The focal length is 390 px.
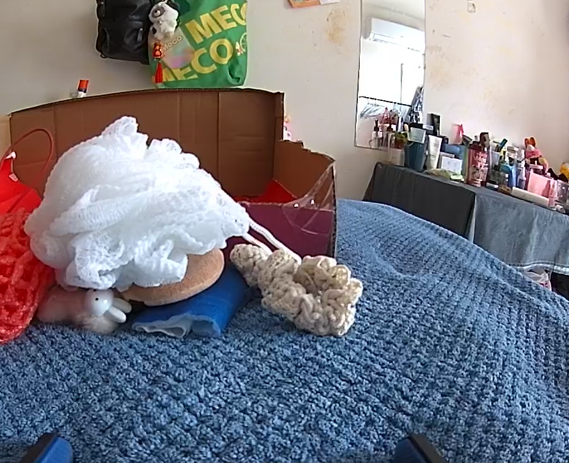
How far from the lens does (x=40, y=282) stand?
139 millimetres

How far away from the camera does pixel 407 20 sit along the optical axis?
4.713ft

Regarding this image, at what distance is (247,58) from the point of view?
54.12 inches

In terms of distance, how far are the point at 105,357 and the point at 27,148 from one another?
42.5cm

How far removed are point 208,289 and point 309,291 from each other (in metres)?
0.047

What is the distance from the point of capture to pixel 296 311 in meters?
0.167

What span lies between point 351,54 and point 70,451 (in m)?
1.605

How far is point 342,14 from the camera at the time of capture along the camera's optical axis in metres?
1.392

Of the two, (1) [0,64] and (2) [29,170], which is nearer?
(2) [29,170]

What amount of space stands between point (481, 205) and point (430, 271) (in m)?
0.774

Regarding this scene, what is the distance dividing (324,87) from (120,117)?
115.9 centimetres

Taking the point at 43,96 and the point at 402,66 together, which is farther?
the point at 402,66

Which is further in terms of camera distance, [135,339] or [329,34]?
[329,34]

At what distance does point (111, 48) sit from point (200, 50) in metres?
0.308

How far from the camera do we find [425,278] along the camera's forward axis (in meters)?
0.254

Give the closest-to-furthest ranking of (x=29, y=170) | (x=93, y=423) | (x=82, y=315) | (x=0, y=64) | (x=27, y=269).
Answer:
(x=93, y=423)
(x=27, y=269)
(x=82, y=315)
(x=29, y=170)
(x=0, y=64)

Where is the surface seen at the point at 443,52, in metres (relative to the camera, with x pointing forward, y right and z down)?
(1.495, 0.710, -0.833)

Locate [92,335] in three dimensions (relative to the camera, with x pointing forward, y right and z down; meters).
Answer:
(0.151, -0.085, 0.043)

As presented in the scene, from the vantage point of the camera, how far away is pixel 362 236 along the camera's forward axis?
35.6cm

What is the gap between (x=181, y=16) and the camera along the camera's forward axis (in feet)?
3.733

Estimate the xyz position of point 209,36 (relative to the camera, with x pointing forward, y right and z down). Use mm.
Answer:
(1181, -222, -677)

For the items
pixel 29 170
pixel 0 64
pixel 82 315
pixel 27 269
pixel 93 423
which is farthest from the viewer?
pixel 0 64

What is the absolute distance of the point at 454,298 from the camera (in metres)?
0.222
